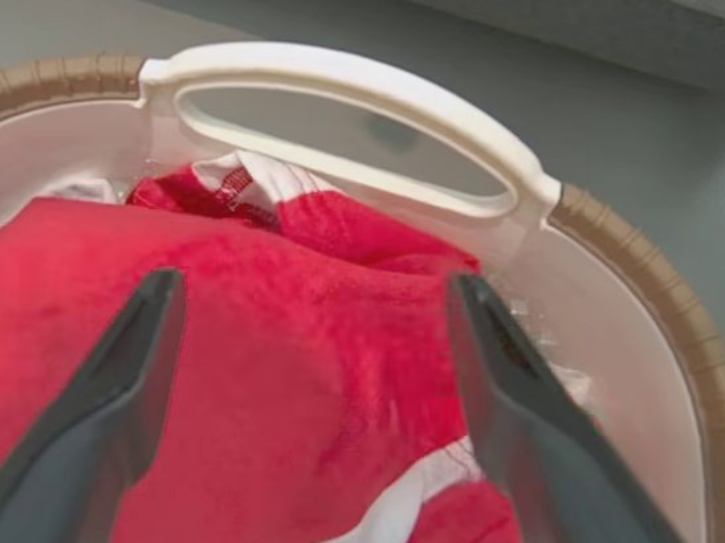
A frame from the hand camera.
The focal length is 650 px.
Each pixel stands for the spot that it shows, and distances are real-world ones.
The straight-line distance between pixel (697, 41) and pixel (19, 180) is 27.1 cm.
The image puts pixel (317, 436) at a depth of 17.3 cm.
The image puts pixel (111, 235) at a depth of 17.6 cm.
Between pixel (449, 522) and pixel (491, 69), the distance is 27.1 cm.
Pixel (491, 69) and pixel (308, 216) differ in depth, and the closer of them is pixel (308, 216).
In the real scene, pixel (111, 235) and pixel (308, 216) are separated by 5.7 cm, point to point.
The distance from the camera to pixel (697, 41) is 28.1 cm.
